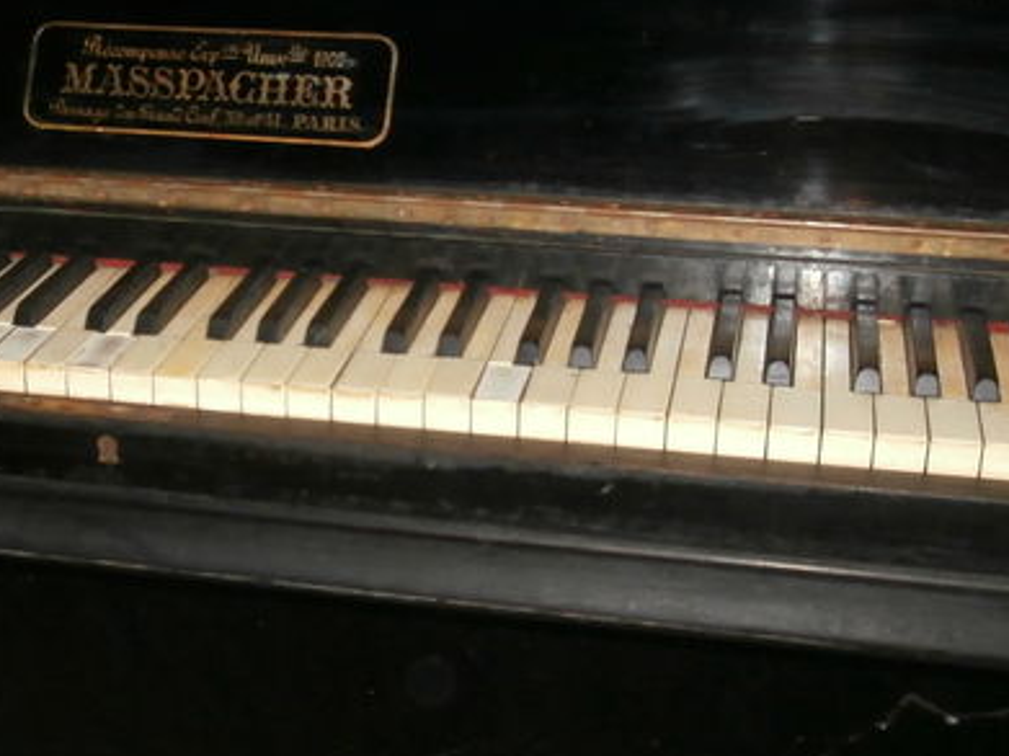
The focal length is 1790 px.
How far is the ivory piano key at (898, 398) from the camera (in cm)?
88.6
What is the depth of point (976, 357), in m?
0.885
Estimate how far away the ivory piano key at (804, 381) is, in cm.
89.4
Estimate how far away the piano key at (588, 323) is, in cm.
93.3
